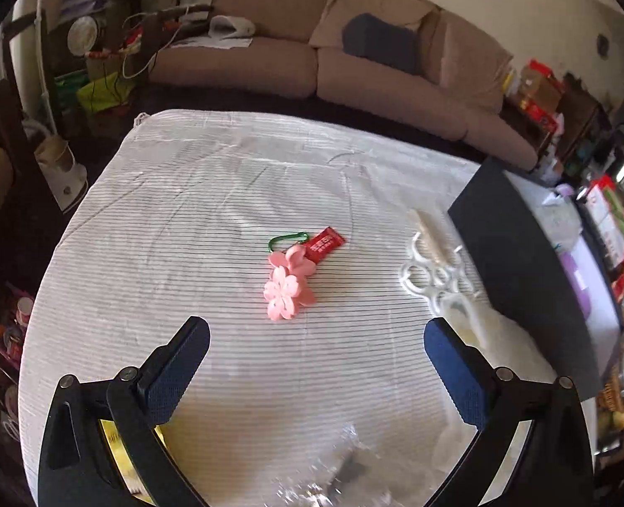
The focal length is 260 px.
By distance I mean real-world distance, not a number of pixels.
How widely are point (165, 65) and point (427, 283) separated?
94.9cm

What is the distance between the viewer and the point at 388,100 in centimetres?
76.3

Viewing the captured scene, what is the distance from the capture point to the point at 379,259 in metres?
0.27

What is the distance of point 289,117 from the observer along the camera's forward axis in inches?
14.63

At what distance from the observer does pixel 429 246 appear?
30.4cm

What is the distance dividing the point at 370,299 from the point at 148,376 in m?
0.21

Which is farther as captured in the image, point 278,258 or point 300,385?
point 278,258

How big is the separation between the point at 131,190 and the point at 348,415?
1.068 feet

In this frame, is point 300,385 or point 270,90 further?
point 270,90

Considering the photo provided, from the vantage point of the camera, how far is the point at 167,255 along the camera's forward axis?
8.60 inches

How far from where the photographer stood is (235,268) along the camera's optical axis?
0.23m

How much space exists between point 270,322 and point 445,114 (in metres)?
1.02

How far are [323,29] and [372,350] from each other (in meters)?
1.28

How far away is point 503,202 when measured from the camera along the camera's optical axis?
0.24m

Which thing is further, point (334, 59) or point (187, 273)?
point (334, 59)

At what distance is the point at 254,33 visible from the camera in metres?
0.88

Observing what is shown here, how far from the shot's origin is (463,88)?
41.08 inches

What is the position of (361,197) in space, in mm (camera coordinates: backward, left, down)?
(-323, -64, -73)

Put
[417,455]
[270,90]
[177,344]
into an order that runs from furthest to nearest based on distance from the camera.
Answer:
[270,90] → [417,455] → [177,344]

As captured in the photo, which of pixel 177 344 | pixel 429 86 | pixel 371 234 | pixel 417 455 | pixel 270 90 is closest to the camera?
pixel 177 344

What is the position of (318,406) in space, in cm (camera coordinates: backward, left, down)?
(-17.7, -0.4, 12.0)

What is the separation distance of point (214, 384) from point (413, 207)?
1.052ft

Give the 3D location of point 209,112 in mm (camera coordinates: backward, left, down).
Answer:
(-347, 166, -225)
